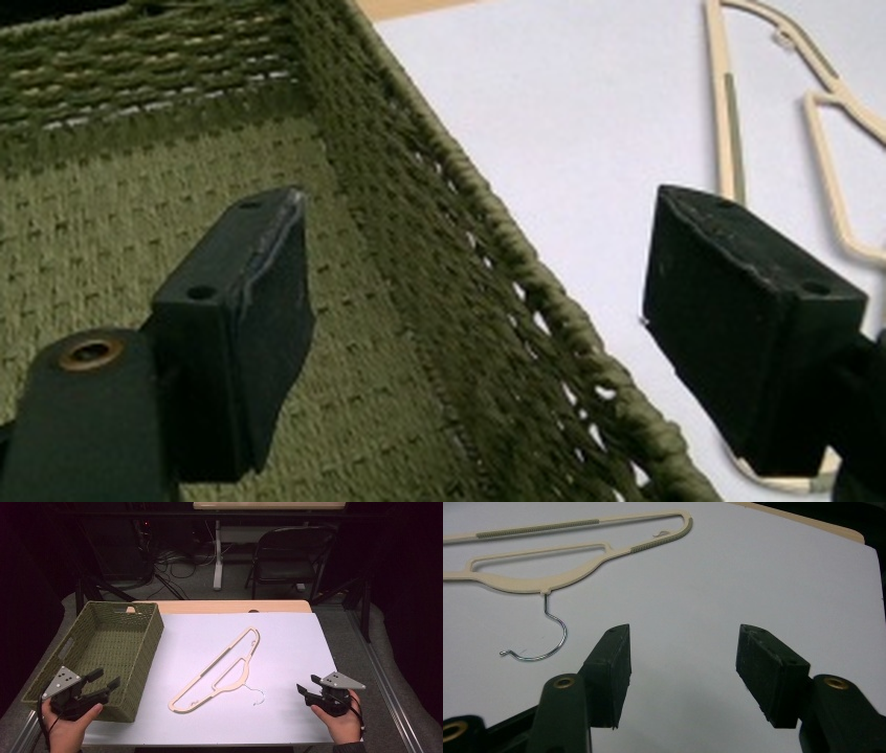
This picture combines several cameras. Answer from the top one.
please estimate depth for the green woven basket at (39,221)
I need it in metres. 0.321 metres
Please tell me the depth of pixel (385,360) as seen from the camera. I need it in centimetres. 26.8 centimetres
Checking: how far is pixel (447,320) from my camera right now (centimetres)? 22.2 centimetres
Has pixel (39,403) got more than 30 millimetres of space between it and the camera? Yep
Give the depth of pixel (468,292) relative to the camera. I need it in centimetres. 19.4 centimetres
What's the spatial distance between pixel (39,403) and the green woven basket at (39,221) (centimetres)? 30.7 centimetres
